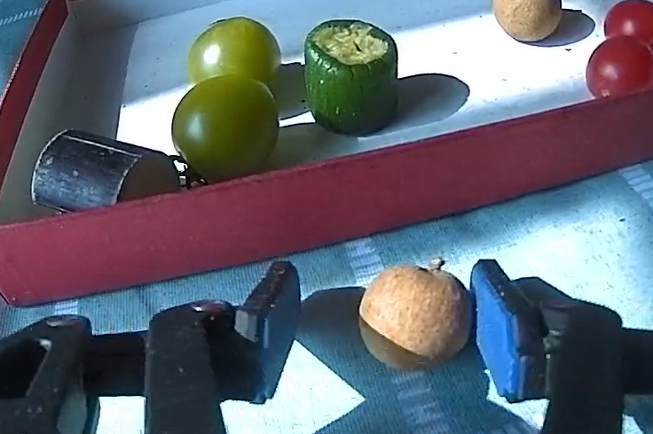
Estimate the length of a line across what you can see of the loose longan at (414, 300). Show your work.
Actual size ≈ 2.3 cm
Edge pixels: (409, 265), (424, 366)
Size in the image = √((424 − 409)² + (366 − 265)²) = 102 px
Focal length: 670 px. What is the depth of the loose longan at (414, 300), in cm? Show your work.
Depth = focal length × actual size ÷ size in the image = 670 × 2.3 ÷ 102 = 15.1 cm
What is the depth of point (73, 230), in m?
0.158
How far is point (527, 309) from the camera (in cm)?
10.5
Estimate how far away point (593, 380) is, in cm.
7.7
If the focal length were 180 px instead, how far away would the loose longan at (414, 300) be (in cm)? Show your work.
Depth = focal length × actual size ÷ size in the image = 180 × 2.3 ÷ 102 = 4.1 cm
